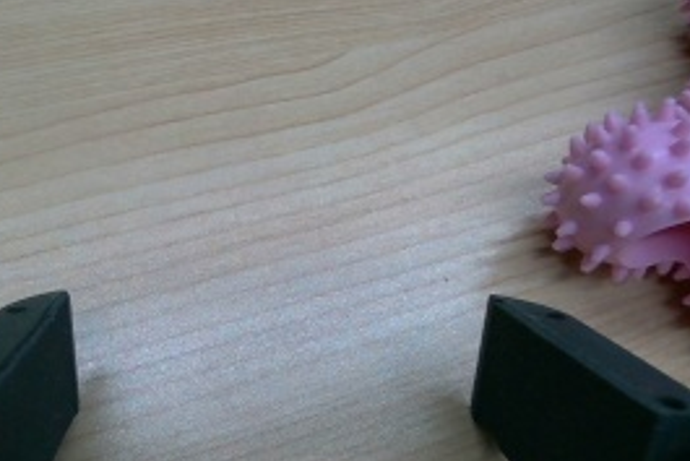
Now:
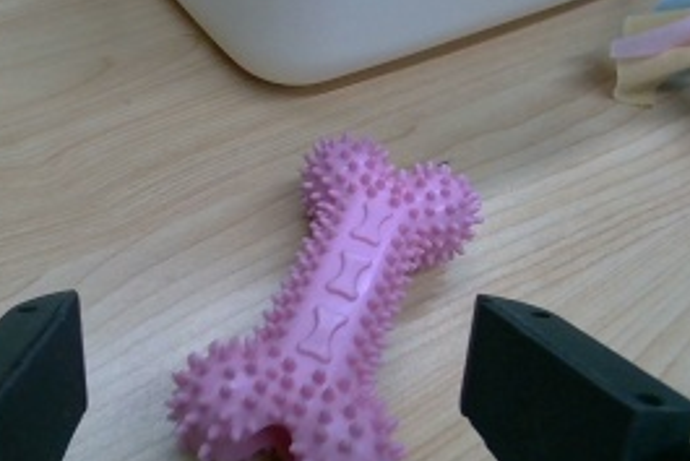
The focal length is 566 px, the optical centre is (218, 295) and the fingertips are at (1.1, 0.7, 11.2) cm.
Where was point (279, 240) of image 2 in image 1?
[641, 58]
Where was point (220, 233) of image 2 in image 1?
[562, 40]
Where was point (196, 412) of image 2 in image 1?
[596, 192]
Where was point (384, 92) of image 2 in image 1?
out of view
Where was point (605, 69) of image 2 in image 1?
out of view
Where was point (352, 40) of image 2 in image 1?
out of view
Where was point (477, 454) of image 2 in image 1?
out of view
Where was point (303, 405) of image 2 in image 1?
out of view
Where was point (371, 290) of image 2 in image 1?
out of view
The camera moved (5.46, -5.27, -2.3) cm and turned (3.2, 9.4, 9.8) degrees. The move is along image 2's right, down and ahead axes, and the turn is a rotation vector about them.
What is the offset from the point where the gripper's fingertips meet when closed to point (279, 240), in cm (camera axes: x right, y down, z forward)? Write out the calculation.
Same point in image 1: (641, 58)
Lens distortion: small
With the camera's turn undone = (641, 58) rotated by (-3.2, -9.4, -9.8) degrees = (467, 61)
Disparity in x = 467 − 279 = 188 px
Pixels from centre = 467 − 218 = 249 px
Depth = (focal length × move right − pixels from centre × move ahead) / disparity = (566 × 5.46 − 249 × (-2.3)) / 188 = (3090.36 − (-572.7)) / 188 = 3663.06 / 188 = 19.5 cm
Right of the camera = (x − centre x) × depth / focal length = (279 − 218) × 19.5 / 566 = 2.1 cm
Down from the camera = (y − centre y) × depth / focal length = (240 − 295) × 19.5 / 566 = -1.9 cm
From the fingertips = (right, down, depth) − fingertips = (2.1, -1.9, 19.5) − (1.1, 0.7, 11.2) = (1.0, -2.6, 8.3) cm
Is that point where the fingertips would close? no
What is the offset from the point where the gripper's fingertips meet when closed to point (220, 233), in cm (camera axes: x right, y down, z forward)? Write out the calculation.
Same point in image 1: (562, 40)
Lens distortion: small
With the camera's turn undone = (562, 40) rotated by (-3.2, -9.4, -9.8) degrees = (400, 52)
Disparity in y = 52 − 233 = -181 px
Pixels from centre = 52 − 295 = -243 px
Depth = (focal length × move down − pixels from centre × move ahead) / disparity = (566 × (-5.27) − (-243) × (-2.3)) / (-181) = (-2982.82 − 558.9) / (-181) = -3541.72 / (-181) = 19.6 cm
Right of the camera = (x − centre x) × depth / focal length = (220 − 218) × 19.6 / 566 = 0.1 cm
Down from the camera = (y − centre y) × depth / focal length = (233 − 295) × 19.6 / 566 = -2.1 cm
From the fingertips = (right, down, depth) − fingertips = (0.1, -2.1, 19.6) − (1.1, 0.7, 11.2) = (-1.0, -2.8, 8.4) cm
Is that point where the fingertips would close? no
